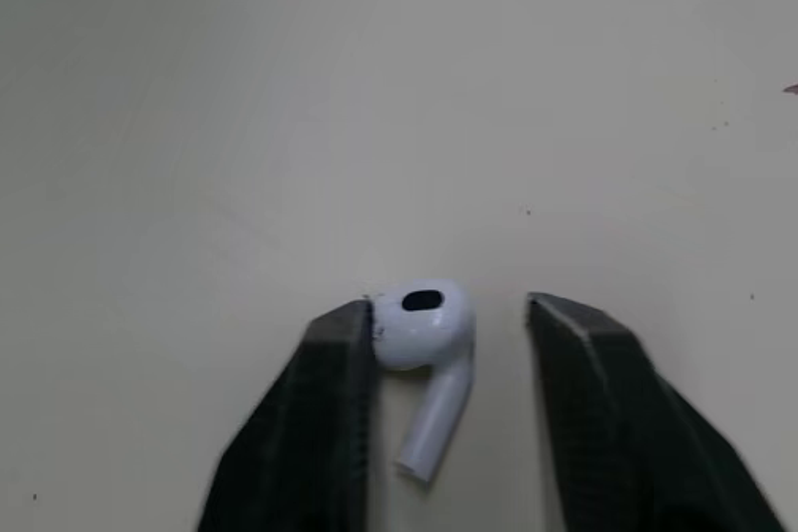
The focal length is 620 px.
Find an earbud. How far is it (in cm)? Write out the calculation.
Pixel: (423, 320)
Endpoints: (424, 281), (424, 482)
Apparent span = 482 - 281 = 201 px
Real span ≈ 3.0 cm
Distance = focal length × real span / apparent span = 620 × 3.0 / 201 = 9.3 cm
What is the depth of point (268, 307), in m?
0.101
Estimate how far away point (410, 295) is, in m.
0.099
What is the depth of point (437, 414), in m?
0.093
